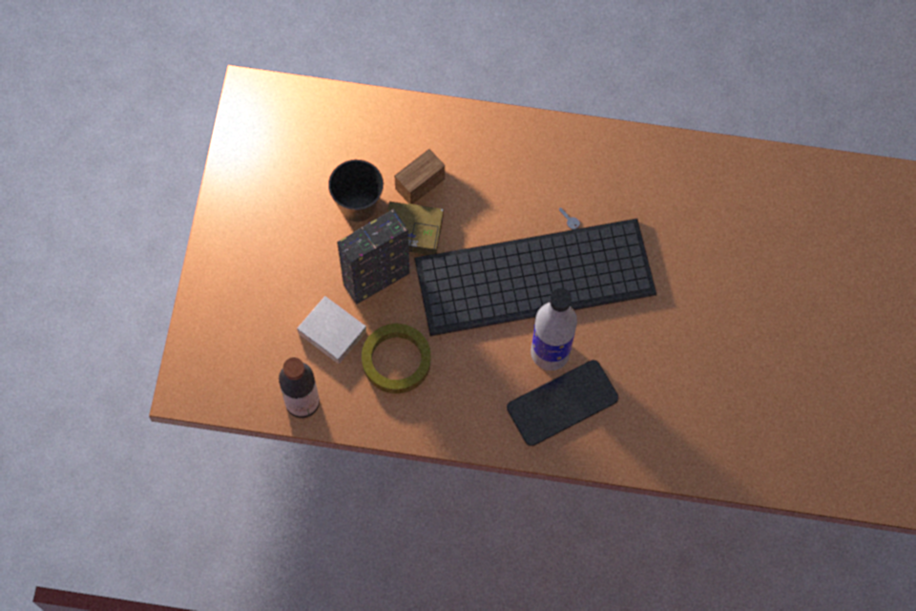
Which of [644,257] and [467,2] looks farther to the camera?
[467,2]

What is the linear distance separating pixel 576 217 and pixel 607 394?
299 mm

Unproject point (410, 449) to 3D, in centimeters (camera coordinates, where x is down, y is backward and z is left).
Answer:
(21.5, -244.1, 7.1)

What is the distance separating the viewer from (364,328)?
2.487 m

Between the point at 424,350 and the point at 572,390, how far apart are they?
234 mm

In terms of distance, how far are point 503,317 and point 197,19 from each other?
55.58 inches

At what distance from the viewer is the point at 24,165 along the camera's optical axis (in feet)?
11.323

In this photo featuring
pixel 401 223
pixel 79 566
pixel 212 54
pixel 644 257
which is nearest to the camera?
pixel 401 223

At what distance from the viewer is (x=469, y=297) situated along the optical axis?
2514 mm

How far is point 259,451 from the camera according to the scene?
3236 millimetres

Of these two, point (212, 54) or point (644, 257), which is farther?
point (212, 54)

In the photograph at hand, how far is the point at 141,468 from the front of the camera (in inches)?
126.80

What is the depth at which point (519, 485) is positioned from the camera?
3.218m

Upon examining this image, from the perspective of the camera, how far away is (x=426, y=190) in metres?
2.578

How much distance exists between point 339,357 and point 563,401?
1.134ft

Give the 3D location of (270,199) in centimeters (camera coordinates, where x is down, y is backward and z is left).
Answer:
(-16.9, -258.4, 29.7)

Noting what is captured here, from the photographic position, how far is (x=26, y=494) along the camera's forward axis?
319.9 centimetres
